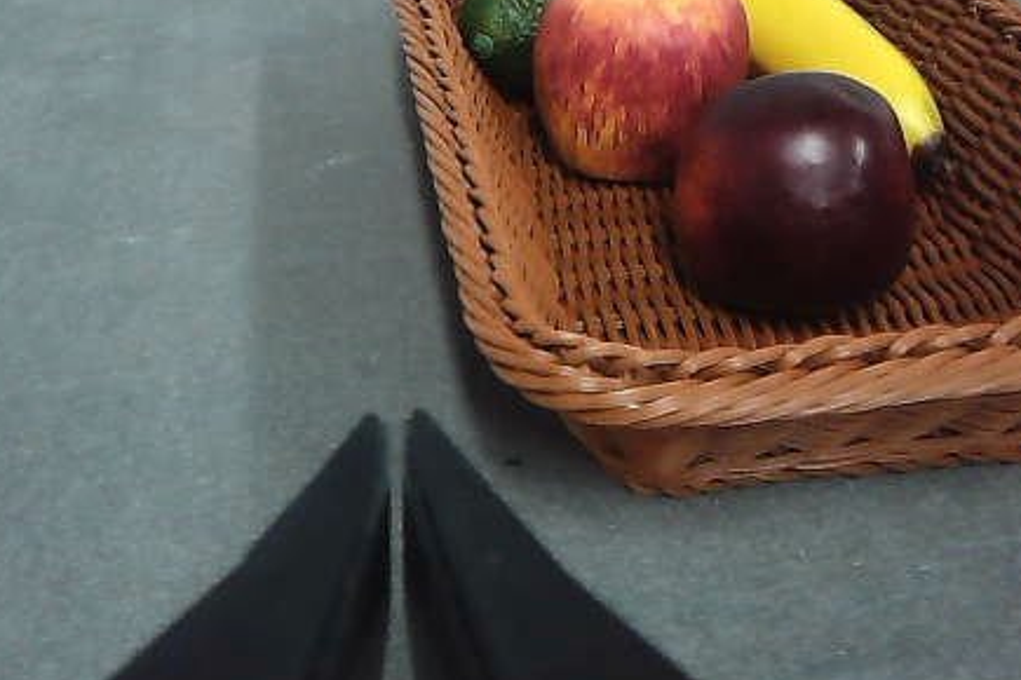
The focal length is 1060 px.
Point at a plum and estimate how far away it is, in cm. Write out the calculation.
Location: (796, 191)
Opposite edges: (792, 73), (792, 320)
Size in pixels = 320 − 73 = 247 px
Actual size ≈ 6.5 cm
Depth = focal length × actual size ÷ size in pixels = 1060 × 6.5 ÷ 247 = 27.9 cm
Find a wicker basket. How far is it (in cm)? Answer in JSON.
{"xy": [569, 341], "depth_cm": 21.6}
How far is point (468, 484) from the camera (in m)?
0.102
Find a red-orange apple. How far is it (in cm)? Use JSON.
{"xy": [639, 64], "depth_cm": 32.3}
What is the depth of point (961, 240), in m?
0.325
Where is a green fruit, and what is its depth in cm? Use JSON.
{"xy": [533, 1], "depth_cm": 38.3}
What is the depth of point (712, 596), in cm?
23.7
